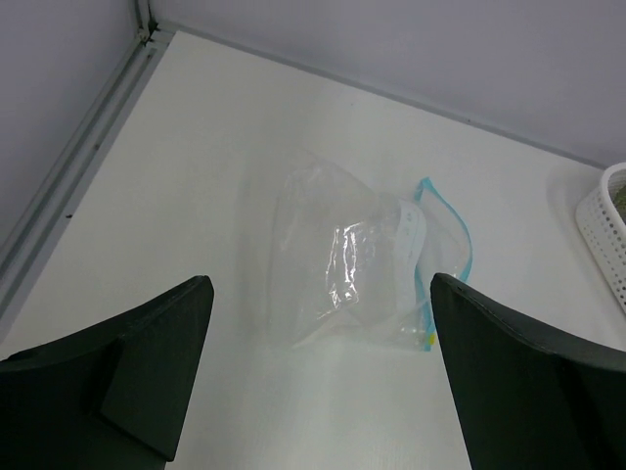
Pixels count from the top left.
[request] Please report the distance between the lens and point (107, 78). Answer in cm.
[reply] About 60.8 cm
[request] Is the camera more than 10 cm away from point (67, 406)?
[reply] No
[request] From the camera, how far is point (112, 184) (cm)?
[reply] About 51.0 cm
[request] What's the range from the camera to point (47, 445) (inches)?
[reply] About 2.6 in
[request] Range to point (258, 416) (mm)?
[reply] About 429 mm
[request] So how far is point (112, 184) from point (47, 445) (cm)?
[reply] About 51.1 cm
